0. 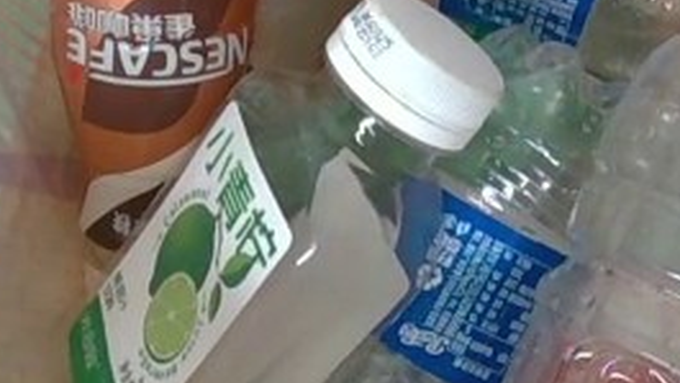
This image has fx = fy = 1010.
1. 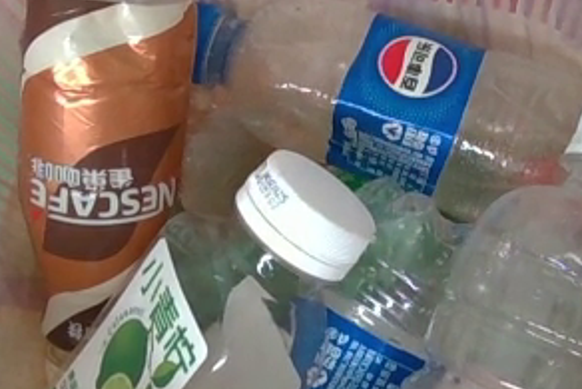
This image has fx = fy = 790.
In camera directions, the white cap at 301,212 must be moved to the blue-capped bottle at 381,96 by 3 centimeters to the right, 4 centimeters up and 6 centimeters forward.
